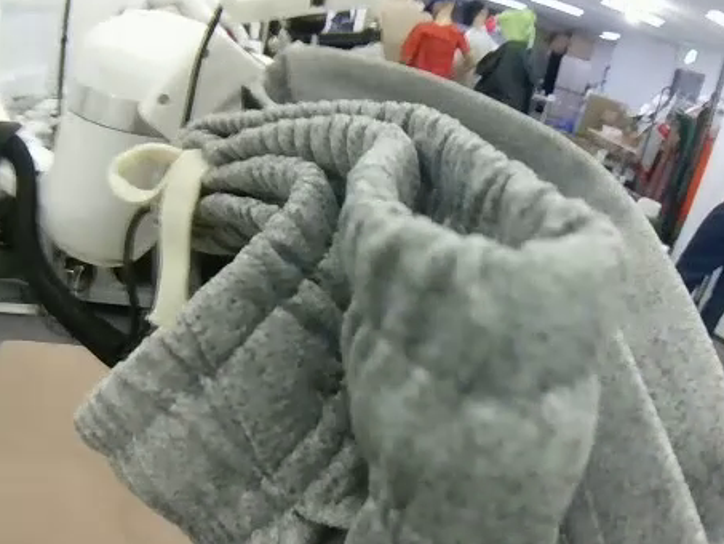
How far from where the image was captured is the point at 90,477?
1.983 ft

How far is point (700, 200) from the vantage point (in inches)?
137.92

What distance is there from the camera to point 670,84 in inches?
181.25

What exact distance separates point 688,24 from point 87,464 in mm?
5533

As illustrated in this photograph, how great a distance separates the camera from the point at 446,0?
3500mm

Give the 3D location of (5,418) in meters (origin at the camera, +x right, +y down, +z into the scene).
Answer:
(-0.481, 0.184, 0.655)

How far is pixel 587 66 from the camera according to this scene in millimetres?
4736

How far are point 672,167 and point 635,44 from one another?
4.281ft

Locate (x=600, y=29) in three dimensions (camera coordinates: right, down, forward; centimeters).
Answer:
(207.8, -221.1, 457.3)

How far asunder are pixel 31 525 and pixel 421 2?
3.960m

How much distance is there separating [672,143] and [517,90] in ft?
5.018

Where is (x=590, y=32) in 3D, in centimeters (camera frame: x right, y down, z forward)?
(199.6, -218.0, 460.8)

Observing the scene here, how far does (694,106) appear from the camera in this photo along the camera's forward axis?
4.064 m

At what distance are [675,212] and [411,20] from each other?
2435 millimetres

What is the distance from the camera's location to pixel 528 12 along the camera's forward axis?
11.614ft

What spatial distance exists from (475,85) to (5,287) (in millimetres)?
3143

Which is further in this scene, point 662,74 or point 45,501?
point 662,74

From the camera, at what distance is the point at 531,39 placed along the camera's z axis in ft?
11.715

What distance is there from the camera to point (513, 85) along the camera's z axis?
3674mm
